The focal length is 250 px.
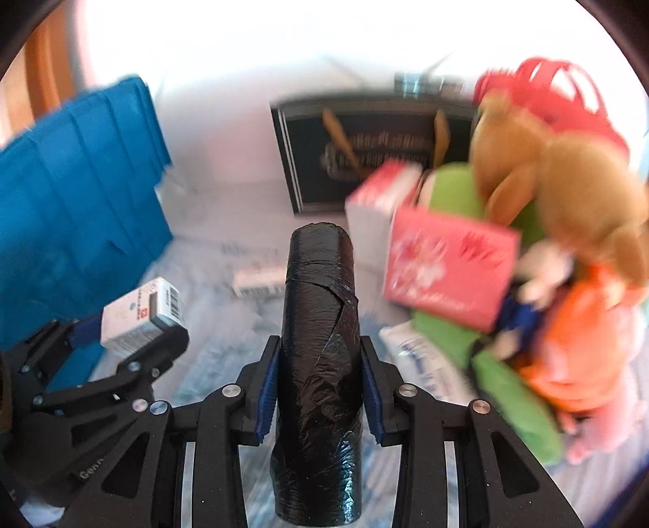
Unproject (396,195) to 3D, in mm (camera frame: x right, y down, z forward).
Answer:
(76, -81, 234)

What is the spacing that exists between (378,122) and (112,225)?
1.172 feet

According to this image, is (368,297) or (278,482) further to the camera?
(368,297)

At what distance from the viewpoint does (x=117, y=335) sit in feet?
0.348

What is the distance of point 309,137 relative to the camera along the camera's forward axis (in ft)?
0.934

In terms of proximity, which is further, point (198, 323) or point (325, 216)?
point (325, 216)

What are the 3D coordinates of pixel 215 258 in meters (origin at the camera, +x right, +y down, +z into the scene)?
(-0.152, -0.026, 0.337)

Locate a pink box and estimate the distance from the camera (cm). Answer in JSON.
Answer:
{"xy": [450, 264], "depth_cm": 18.1}

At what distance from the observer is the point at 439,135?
9.66 inches

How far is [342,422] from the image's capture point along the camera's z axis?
0.081 meters

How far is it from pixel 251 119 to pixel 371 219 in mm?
343

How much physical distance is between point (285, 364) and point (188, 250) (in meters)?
0.343

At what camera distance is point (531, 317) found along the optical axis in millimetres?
135

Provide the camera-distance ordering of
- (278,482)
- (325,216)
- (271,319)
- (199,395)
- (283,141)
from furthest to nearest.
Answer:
(325,216) → (283,141) → (271,319) → (199,395) → (278,482)

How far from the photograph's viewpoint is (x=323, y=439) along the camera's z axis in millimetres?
76

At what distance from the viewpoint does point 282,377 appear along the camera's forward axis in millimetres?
96

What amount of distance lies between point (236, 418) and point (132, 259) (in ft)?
1.123

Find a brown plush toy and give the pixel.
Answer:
(560,183)

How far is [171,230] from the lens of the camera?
42.0 centimetres
